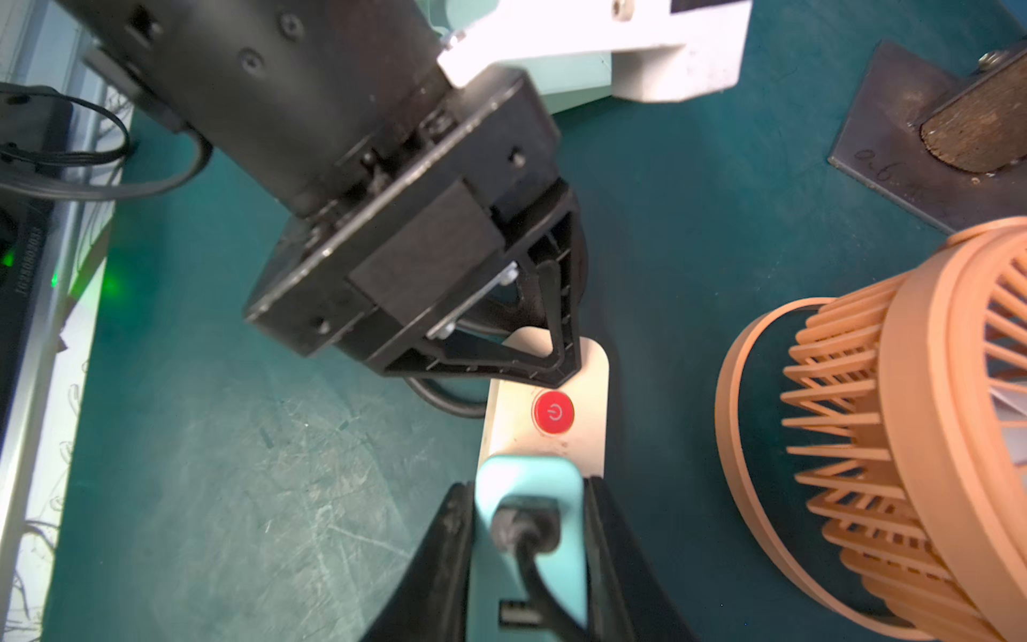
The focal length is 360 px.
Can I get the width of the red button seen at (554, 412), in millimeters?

Approximately 17 mm.

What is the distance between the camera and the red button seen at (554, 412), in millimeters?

It's roughly 144 mm from the lens.

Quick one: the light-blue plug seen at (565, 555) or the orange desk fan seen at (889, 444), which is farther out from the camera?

That's the orange desk fan.

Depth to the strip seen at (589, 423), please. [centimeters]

Somewhere near 14.4 cm.

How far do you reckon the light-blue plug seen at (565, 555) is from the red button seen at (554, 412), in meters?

0.072 m or so.

